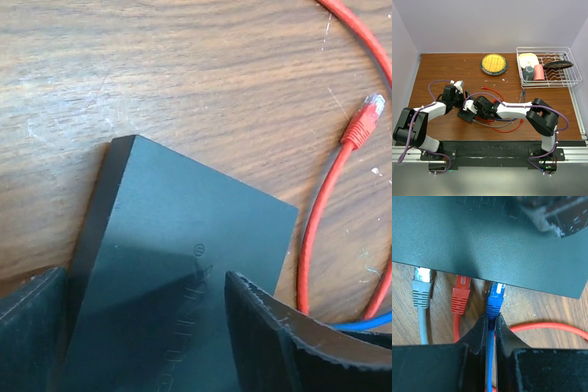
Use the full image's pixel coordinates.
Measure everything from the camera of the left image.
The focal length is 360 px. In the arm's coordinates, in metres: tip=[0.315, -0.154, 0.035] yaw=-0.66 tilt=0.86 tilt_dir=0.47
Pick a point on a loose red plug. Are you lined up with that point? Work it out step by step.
Loose red plug: at (361, 125)
Where the gripper would land if lowered vertically: (145, 278)
Error right in the picture ≈ 0.154 m
Error up in the picture ≈ 0.078 m
Picture right, in the arm's axes = (cos(yaw), sin(yaw)) = (cos(-0.66), sin(-0.66)) = (0.790, -0.613)
Picture up, in the arm's axes = (-sin(yaw), cos(yaw)) = (0.613, 0.790)
Move = error right × picture right + error up × picture up = 0.154 × (0.790, -0.613) + 0.078 × (0.613, 0.790) = (0.169, -0.033) m
New position = tip + move = (0.315, -0.154) + (0.169, -0.033) = (0.484, -0.187) m
Length of the move = √(0.169² + (-0.033)²) = 0.172 m
Lined up (within 0.02 m)? 0.172 ≥ 0.02, so no
